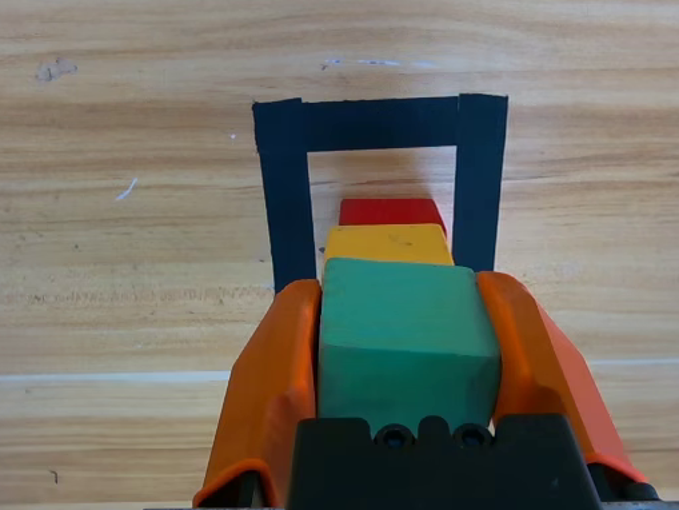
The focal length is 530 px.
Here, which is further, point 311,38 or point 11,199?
point 11,199

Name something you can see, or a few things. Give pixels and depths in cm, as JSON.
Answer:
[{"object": "red cube", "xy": [392, 211], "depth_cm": 21.6}, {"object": "yellow cube", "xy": [390, 243], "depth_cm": 17.5}, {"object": "green cube", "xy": [403, 339], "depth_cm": 11.2}]

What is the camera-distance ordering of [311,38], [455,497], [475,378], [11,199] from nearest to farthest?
[455,497] < [475,378] < [311,38] < [11,199]

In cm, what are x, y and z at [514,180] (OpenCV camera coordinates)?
(7.5, -3.2, 22.3)

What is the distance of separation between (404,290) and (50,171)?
179 millimetres

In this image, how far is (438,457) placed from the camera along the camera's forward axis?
7.1 centimetres

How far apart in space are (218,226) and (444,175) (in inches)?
4.01

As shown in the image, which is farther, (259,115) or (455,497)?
(259,115)

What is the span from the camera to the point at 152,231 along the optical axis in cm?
23.9

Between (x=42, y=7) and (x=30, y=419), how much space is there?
0.680 feet

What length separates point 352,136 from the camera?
0.22 m

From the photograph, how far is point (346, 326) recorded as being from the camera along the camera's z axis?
0.377 feet

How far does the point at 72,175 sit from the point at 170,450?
0.16 meters

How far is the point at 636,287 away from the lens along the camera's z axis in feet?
0.79

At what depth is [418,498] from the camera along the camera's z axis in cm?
6.5

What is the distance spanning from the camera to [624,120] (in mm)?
210

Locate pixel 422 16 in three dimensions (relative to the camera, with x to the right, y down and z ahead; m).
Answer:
(0.031, -0.090, 0.199)

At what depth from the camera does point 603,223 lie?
22.8 centimetres
